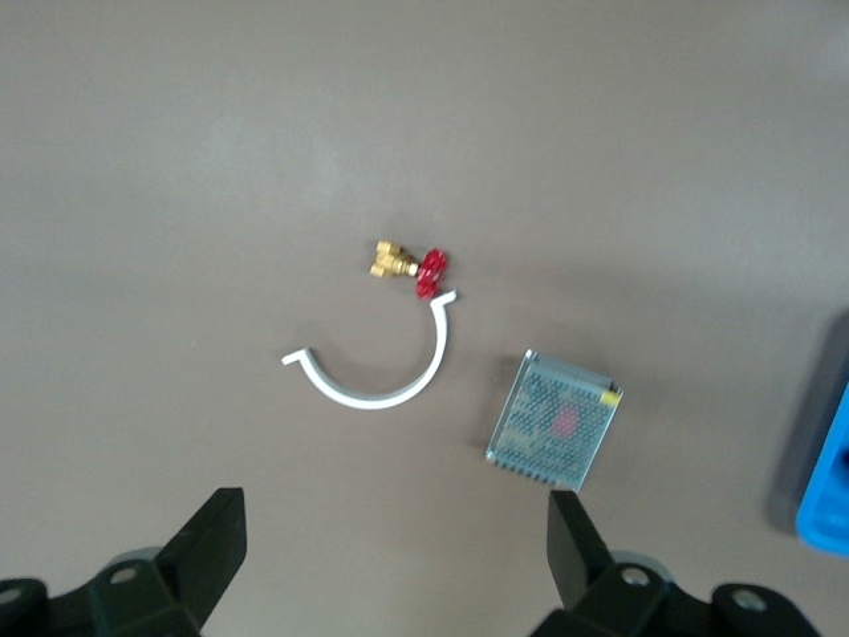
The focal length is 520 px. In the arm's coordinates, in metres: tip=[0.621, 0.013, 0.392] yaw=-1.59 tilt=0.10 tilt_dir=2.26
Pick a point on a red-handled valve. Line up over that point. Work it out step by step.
Red-handled valve: pixel (409, 266)
Where the gripper would land: (445, 329)
Error right in the image ~ -0.035 m
Error up in the image ~ 0.066 m
Image right, in the arm's axes = (cos(yaw), sin(yaw)) = (cos(-1.59), sin(-1.59)) = (-0.019, -1.000)
Image up, in the arm's axes = (-sin(yaw), cos(yaw)) = (1.000, -0.019)
Move = error right * image right + error up * image up = -0.035 * (-0.019, -1.000) + 0.066 * (1.000, -0.019) = (0.067, 0.034) m
Target = tip + move = (0.621, 0.013) + (0.067, 0.034) = (0.688, 0.047) m
Distance to move = sqrt(0.067**2 + 0.034**2) = 0.075 m
Lined up before the move (within 0.02 m)? 0.075 >= 0.02, so no
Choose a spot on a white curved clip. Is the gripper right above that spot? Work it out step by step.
White curved clip: pixel (370, 402)
Where the gripper would land: (445, 329)
Error right in the image ~ -0.082 m
Error up in the image ~ -0.080 m
Image right, in the arm's axes = (cos(yaw), sin(yaw)) = (cos(-1.59), sin(-1.59)) = (-0.019, -1.000)
Image up, in the arm's axes = (-sin(yaw), cos(yaw)) = (1.000, -0.019)
Move = error right * image right + error up * image up = -0.082 * (-0.019, -1.000) + (-0.080) * (1.000, -0.019) = (-0.078, 0.084) m
Target = tip + move = (0.621, 0.013) + (-0.078, 0.084) = (0.543, 0.097) m
Distance to move = sqrt((-0.078)**2 + 0.084**2) = 0.115 m
Lined up (within 0.02 m)? 0.115 >= 0.02, so no
